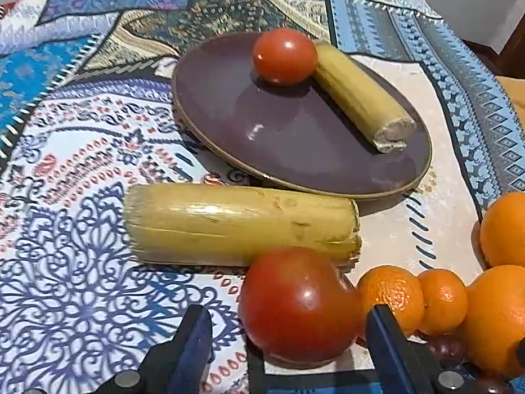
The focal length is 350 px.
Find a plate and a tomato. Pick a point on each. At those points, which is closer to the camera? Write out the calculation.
Plate: pixel (290, 137), depth ≈ 22.4 cm
Tomato: pixel (299, 306), depth ≈ 12.0 cm
Compare the depths: 12.0 < 22.4
Closer: tomato
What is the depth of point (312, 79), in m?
0.266
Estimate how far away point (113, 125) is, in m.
0.193
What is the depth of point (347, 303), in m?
0.128
